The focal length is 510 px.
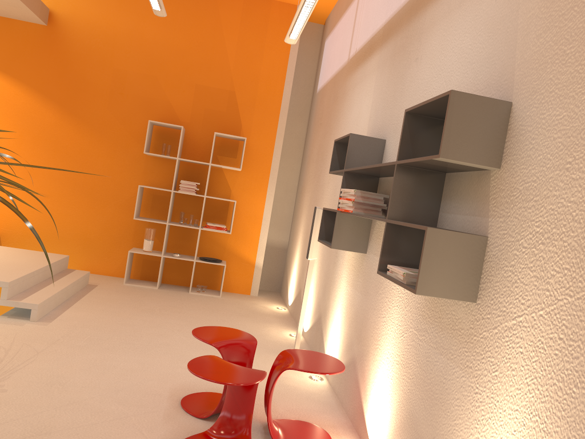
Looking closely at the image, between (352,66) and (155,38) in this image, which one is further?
(155,38)

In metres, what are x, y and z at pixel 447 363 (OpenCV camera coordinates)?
(0.65, 0.61, 2.13)

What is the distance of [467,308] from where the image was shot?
6.70 ft

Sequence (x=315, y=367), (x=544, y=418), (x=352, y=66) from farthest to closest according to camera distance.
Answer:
(x=352, y=66)
(x=315, y=367)
(x=544, y=418)

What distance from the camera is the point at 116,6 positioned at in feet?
20.6

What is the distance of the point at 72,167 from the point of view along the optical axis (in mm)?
6331

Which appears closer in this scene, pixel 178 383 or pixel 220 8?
pixel 178 383

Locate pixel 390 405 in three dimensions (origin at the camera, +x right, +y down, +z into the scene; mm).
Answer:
(513, 974, 2654)

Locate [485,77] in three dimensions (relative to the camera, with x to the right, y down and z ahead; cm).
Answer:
(84, -62, 220)

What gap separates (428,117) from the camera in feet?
7.87

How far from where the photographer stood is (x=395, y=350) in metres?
2.71

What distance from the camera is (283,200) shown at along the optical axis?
285 inches

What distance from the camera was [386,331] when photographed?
288 centimetres

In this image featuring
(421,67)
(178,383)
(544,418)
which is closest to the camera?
(544,418)

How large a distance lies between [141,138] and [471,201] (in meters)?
5.13

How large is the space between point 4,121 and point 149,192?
1924mm

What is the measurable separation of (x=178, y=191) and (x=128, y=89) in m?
1.47

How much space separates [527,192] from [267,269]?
5.67m

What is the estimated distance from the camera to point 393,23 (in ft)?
12.2

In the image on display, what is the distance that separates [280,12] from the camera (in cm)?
657

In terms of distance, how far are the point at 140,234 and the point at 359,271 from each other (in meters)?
3.80

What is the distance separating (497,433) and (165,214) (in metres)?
5.40

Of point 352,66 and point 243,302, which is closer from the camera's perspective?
point 352,66
